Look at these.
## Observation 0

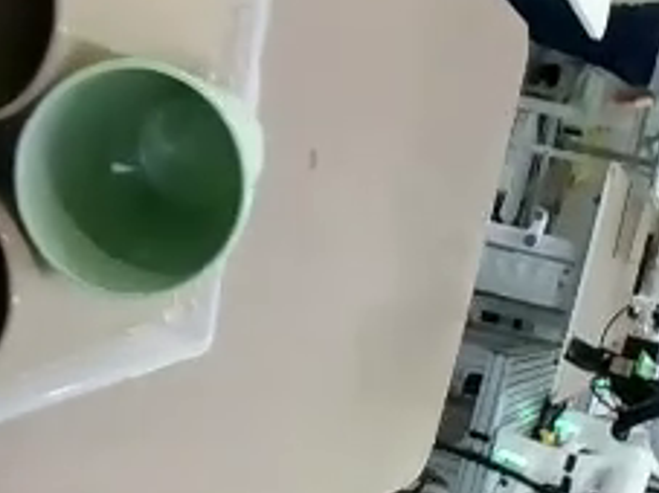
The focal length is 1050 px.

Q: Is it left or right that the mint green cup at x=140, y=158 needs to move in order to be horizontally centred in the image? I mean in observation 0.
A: Right.
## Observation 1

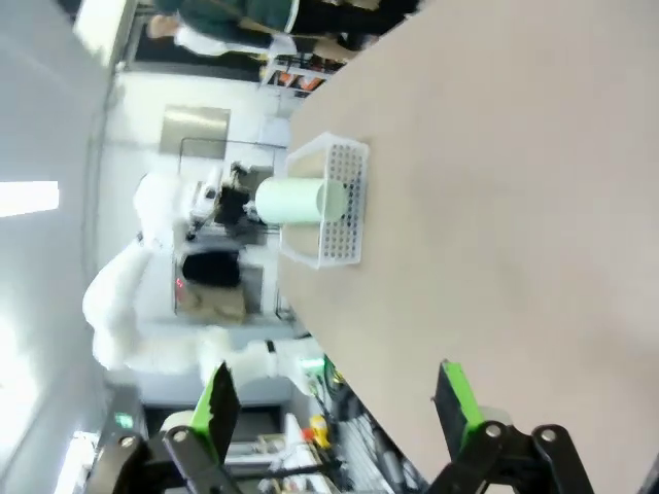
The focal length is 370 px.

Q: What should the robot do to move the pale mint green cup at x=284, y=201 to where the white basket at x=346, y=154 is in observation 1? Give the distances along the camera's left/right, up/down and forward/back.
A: Right: 3.9 in, then up: 2.6 in, then back: 1.4 in.
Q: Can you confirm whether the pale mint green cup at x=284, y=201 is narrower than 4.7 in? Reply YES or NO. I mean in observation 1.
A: YES.
